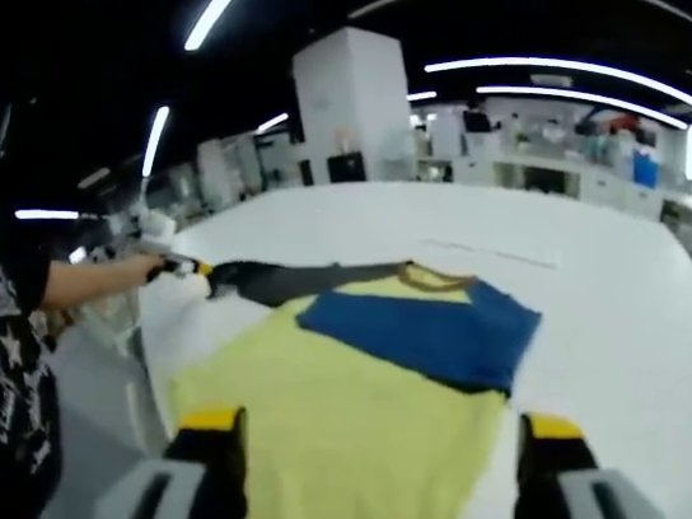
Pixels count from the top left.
**For the surface at [468, 214] and the surface at [547, 335], which is farther from the camera?**
The surface at [468, 214].

**Depth estimate for the surface at [220, 139], please. I need it in mm.**
4965 millimeters.

**Do you think the surface at [300, 410] or the surface at [280, 155] is closer to the camera?**
The surface at [300, 410].

**dist the surface at [280, 155] to the surface at [547, 335]? I need it in mm.**
6367 millimeters.

